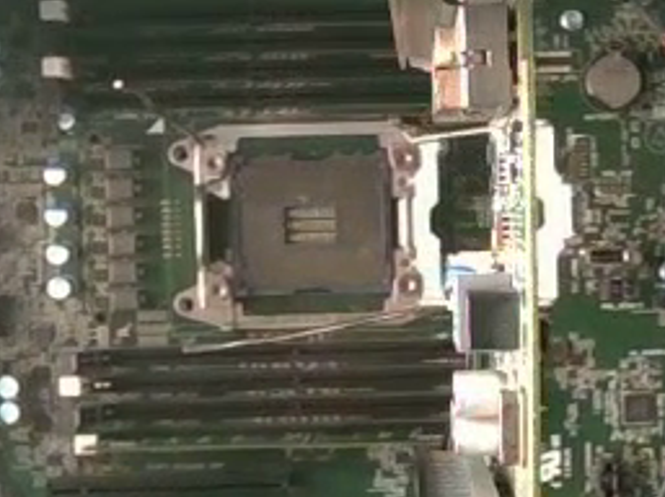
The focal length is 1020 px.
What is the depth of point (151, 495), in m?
0.380
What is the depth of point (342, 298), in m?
0.380
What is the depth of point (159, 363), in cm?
37.8
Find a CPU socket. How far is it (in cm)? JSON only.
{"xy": [311, 210], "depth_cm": 37.8}
